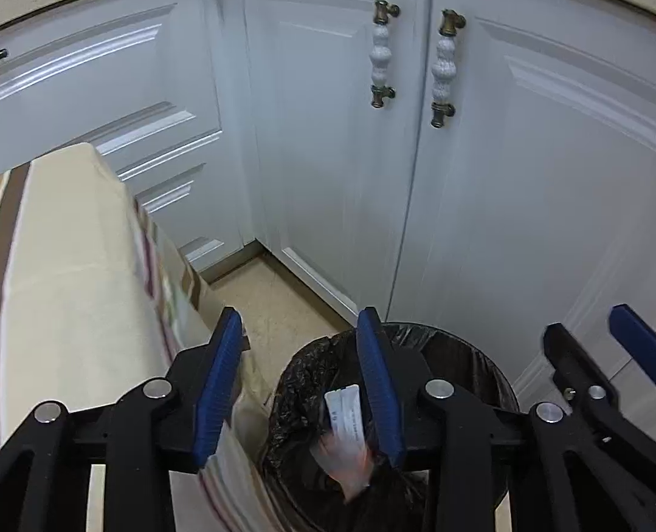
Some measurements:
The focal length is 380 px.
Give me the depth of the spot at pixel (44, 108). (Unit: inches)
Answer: 15.8 in
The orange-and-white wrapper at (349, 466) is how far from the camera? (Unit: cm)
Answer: 37.7 cm
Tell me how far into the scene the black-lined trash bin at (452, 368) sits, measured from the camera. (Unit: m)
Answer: 0.431 m
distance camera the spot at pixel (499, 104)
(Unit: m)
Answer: 0.299 m
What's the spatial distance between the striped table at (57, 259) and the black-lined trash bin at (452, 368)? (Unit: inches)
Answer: 16.6 in
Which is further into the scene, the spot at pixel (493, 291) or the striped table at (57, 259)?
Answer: the spot at pixel (493, 291)
